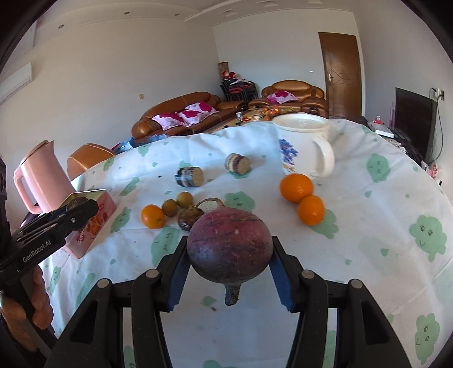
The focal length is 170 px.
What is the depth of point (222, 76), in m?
3.572
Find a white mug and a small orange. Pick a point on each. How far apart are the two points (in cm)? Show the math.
White mug: at (304, 147), depth ≈ 23.6 cm
Small orange: at (153, 216), depth ≈ 23.4 cm
Difference across the image ≈ 24.5 cm
Depth difference = 23.6 − 23.4 = 0.2 cm
Straight-line distance = √(difference across the image² + depth difference²) = √(24.5² + 0.2²) = 24.5 cm
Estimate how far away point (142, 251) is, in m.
0.214
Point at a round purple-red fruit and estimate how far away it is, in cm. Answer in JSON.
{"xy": [230, 245], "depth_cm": 8.5}
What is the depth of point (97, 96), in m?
1.686
